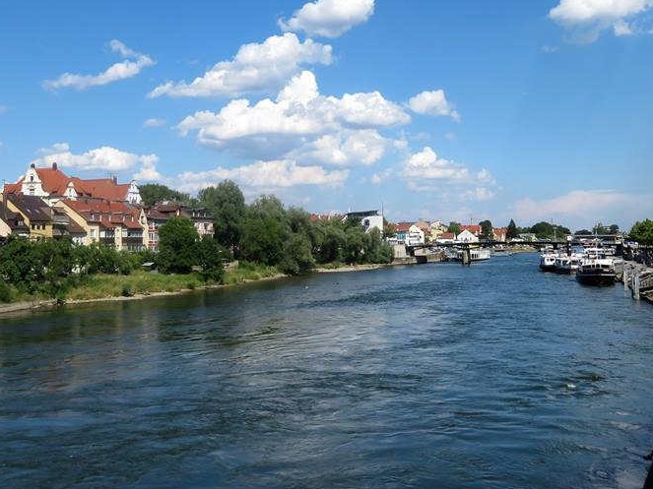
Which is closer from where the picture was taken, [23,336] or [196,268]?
[23,336]

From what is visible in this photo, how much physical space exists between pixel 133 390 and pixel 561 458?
15.2 meters

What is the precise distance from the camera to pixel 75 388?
26.0 metres

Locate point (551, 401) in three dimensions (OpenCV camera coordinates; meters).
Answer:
(7.12, 4.99, 22.38)

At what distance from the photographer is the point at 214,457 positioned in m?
17.7

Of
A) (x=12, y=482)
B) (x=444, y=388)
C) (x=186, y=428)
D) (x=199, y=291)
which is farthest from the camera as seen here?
(x=199, y=291)

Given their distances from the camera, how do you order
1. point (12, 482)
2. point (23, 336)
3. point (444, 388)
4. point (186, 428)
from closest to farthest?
1. point (12, 482)
2. point (186, 428)
3. point (444, 388)
4. point (23, 336)

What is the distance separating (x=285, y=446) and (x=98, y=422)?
21.0ft

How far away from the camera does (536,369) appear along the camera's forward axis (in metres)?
27.7

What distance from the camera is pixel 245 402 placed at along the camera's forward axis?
23004mm

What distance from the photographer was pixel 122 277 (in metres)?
68.5

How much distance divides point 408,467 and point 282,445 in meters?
3.65

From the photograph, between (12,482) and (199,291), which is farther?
(199,291)

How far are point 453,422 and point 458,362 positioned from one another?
9.50 m

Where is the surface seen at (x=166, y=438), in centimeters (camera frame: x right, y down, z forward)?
(-446, 541, 1943)

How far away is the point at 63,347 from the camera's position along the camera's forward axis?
3552 centimetres

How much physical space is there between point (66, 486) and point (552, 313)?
38506 mm

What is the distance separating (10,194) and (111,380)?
59.0 meters

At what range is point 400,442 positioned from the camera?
60.9 ft

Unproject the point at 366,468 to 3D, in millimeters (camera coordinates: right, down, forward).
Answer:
(945, 5303, 16626)

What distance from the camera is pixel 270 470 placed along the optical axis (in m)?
16.6

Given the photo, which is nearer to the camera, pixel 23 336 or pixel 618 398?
pixel 618 398

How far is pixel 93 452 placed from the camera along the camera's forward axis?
1829cm
